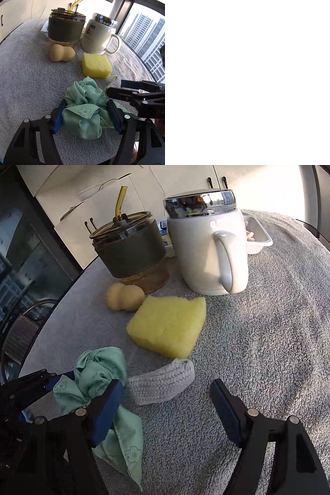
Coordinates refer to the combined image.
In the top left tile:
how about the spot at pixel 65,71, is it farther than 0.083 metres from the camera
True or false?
True.

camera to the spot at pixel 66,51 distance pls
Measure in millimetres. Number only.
155

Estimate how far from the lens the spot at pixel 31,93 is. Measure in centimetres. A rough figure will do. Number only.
12

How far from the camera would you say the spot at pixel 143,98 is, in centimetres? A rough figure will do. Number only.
7

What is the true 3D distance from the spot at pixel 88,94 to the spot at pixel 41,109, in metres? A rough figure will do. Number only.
0.08

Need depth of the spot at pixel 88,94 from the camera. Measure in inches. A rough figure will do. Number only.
4

